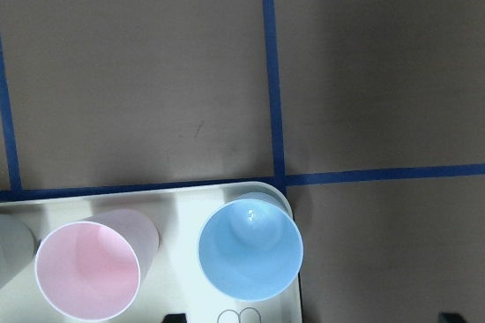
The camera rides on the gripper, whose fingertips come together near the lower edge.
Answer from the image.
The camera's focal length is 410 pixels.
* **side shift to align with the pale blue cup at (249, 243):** 4.6 centimetres left
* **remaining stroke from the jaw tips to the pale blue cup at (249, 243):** 21.8 centimetres
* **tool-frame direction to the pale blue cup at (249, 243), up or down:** down
